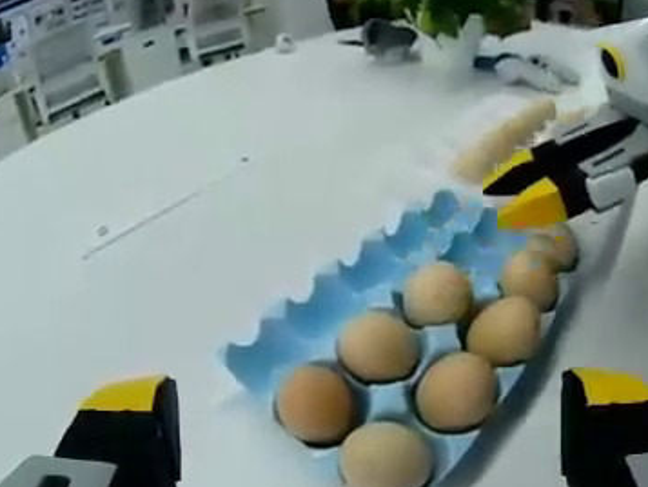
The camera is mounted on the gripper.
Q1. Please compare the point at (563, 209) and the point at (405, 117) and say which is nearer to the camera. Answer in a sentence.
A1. The point at (563, 209) is the nearer one.

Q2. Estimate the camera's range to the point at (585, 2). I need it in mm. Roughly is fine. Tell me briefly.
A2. Approximately 4189 millimetres.

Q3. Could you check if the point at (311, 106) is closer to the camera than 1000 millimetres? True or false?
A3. true

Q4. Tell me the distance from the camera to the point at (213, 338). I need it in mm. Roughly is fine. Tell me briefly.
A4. Roughly 273 millimetres.

